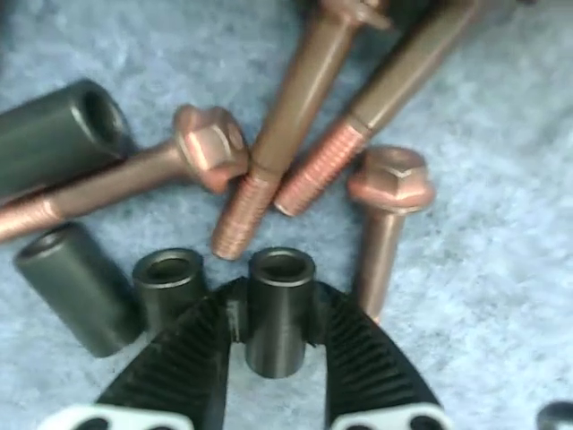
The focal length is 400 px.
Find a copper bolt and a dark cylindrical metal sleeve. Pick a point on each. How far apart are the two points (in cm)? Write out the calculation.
Copper bolt: pixel (418, 55), depth ≈ 7.9 cm
Dark cylindrical metal sleeve: pixel (64, 264), depth ≈ 9.7 cm
Offset in the image plane ≈ 9.0 cm
Depth offset = 9.7 - 7.9 = 1.8 cm
Straight-line distance = √(offset in the image plane² + depth offset²) = √(9.0² + 1.8²) = 9.2 cm
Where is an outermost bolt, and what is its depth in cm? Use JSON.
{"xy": [390, 184], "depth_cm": 8.7}
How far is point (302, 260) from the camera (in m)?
0.106
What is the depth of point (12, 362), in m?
0.131
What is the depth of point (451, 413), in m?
0.146
